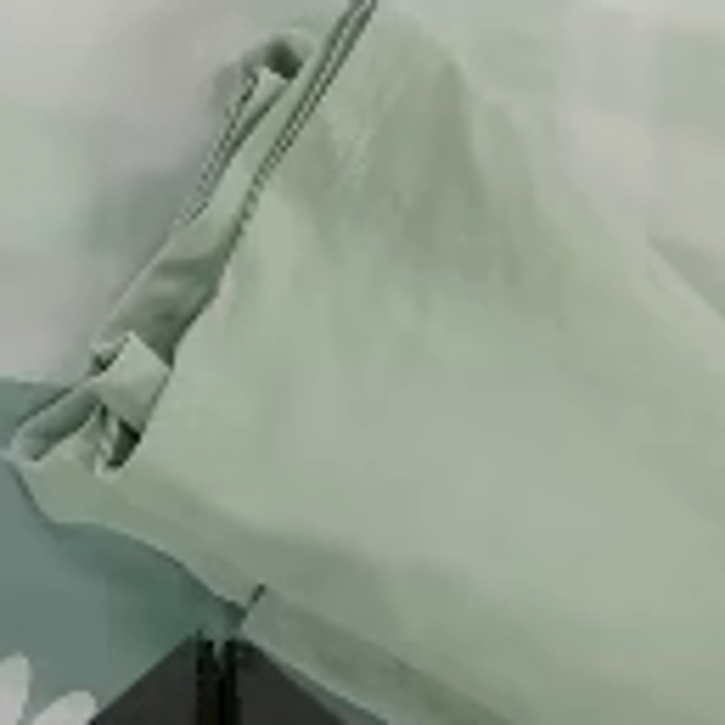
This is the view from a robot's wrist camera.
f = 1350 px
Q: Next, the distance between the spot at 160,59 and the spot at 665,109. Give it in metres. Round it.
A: 0.19 m.
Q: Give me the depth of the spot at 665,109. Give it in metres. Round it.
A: 0.50 m.
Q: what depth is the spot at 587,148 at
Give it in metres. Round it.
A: 0.48 m.
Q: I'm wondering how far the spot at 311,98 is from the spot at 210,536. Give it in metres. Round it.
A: 0.14 m.
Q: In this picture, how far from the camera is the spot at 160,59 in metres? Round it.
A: 0.41 m.
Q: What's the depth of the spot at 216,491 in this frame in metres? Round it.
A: 0.40 m.
